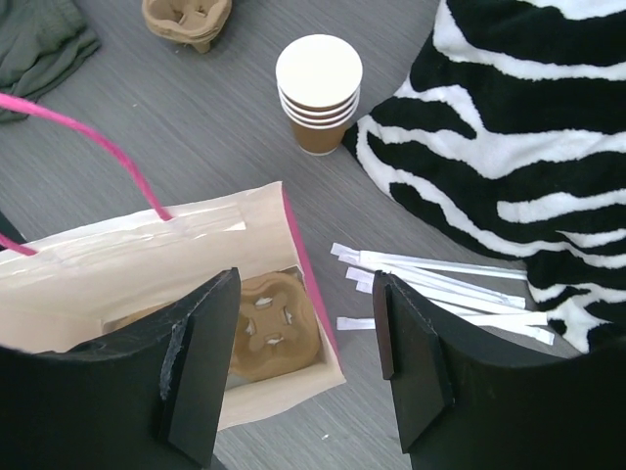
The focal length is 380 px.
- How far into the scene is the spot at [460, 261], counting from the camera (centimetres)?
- Approx. 47.0cm
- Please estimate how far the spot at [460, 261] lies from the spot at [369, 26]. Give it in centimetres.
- Approx. 36.7cm
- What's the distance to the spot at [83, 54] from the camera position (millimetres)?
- Approx. 537mm
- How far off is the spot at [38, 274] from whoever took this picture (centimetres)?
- Approx. 23.5cm
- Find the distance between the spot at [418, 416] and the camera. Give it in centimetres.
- Approx. 9.4cm
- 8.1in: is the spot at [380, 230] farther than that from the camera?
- Yes
